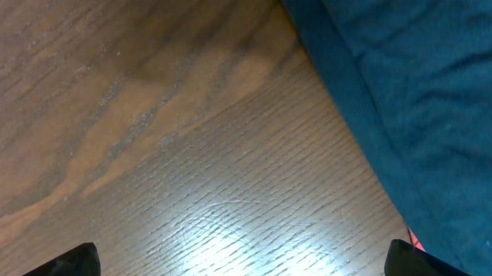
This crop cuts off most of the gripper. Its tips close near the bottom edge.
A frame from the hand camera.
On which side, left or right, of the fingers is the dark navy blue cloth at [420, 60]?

right

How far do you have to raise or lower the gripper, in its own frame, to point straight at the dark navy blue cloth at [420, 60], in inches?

2.1 inches up

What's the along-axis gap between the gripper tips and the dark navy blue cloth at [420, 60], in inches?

3.8 inches

